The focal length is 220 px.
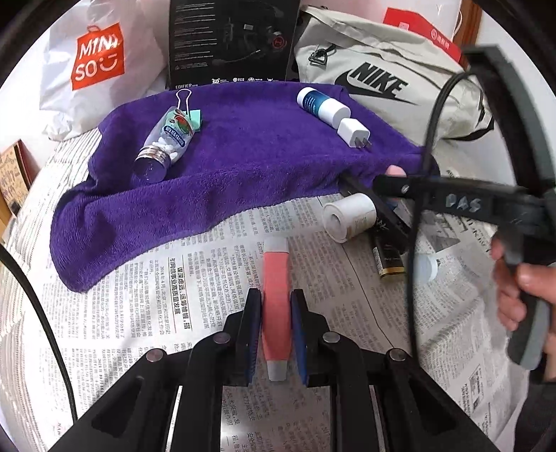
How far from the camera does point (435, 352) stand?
0.105 m

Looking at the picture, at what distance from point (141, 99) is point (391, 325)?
1.188 ft

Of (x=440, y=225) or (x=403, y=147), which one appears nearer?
(x=440, y=225)

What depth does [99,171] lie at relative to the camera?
0.408ft

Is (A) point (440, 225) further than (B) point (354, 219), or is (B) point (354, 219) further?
(A) point (440, 225)

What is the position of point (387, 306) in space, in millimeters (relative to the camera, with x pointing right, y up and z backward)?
(76, -54, -130)

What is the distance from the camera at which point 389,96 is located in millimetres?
283

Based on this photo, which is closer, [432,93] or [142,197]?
[142,197]

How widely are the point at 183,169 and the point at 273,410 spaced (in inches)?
7.61

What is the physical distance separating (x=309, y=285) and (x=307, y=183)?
77 mm

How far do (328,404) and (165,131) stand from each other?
0.228m

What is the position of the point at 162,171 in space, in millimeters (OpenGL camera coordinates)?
(-95, 46, -158)

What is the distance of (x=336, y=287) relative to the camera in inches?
5.34

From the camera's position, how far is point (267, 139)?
222 mm

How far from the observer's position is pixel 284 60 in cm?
31.2

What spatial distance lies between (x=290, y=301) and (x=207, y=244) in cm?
6.8

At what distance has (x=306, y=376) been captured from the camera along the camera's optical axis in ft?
0.198

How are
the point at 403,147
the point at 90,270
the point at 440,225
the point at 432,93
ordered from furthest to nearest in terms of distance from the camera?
the point at 432,93 → the point at 403,147 → the point at 440,225 → the point at 90,270

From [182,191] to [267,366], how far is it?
4.41 inches

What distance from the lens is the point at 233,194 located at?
0.471ft

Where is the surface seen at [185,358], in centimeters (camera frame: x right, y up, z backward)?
(-3.4, -4.9, -6.5)

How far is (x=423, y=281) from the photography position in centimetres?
13.4

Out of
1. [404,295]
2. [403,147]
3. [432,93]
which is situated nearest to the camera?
[404,295]
